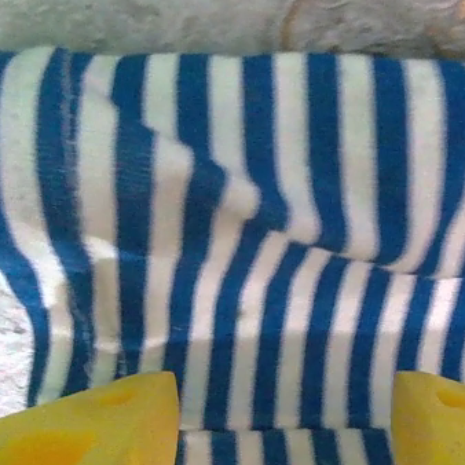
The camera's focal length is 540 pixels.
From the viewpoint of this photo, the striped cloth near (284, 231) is 0.089 m away.
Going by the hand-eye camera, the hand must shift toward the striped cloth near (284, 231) up.
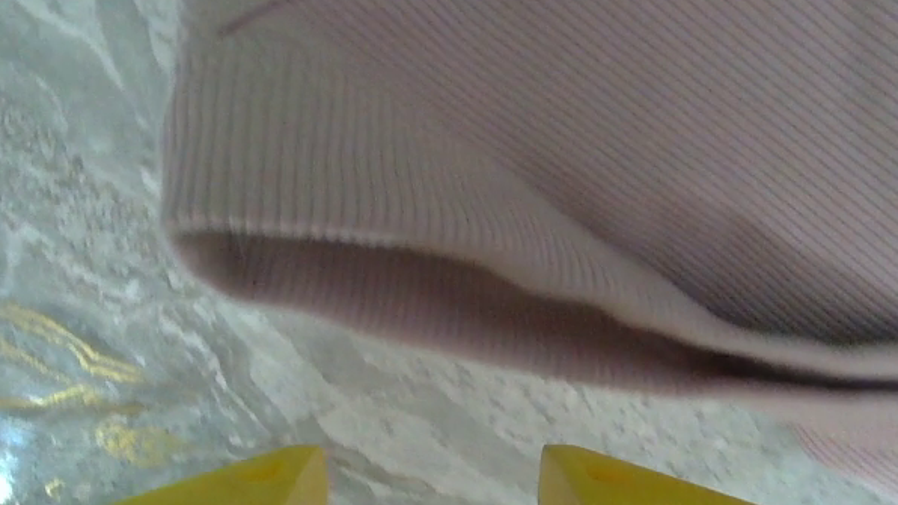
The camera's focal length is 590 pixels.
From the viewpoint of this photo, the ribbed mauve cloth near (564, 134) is 0.102 m away.
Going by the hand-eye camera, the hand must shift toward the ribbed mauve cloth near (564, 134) up.
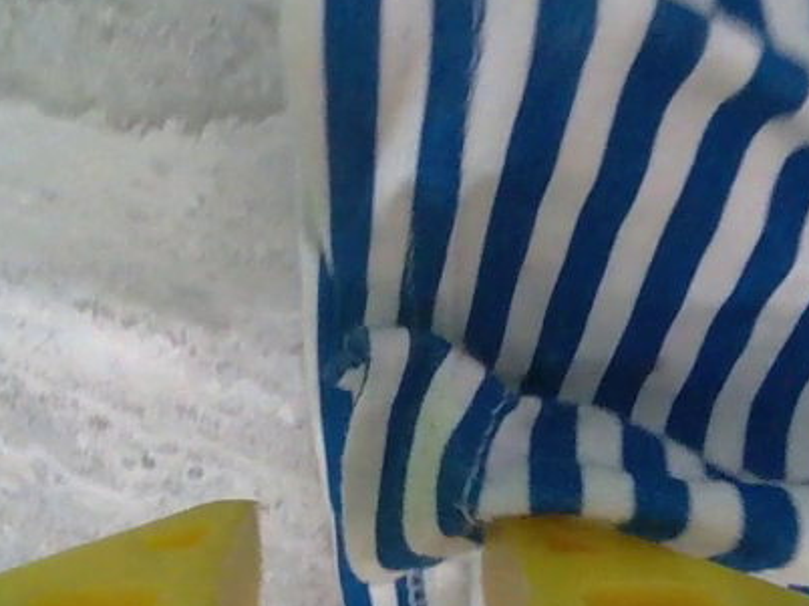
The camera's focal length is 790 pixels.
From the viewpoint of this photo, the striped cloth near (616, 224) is 0.084 m away.
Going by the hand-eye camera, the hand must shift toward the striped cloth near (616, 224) up.
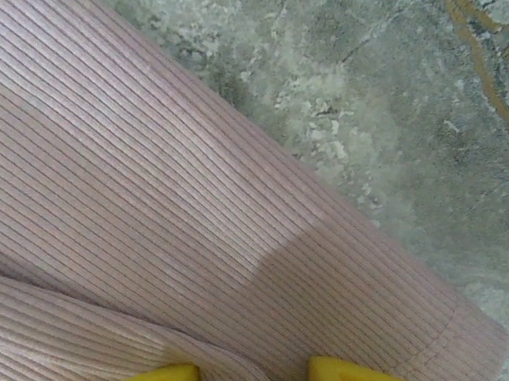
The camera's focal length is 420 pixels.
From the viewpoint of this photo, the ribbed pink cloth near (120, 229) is 0.079 m away.
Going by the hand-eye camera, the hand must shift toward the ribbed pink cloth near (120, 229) up.
